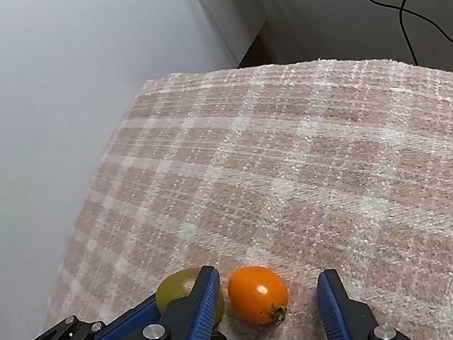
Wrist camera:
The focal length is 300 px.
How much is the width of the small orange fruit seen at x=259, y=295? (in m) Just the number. 0.027
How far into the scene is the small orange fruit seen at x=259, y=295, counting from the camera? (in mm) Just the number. 120
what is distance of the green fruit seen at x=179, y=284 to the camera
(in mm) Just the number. 129
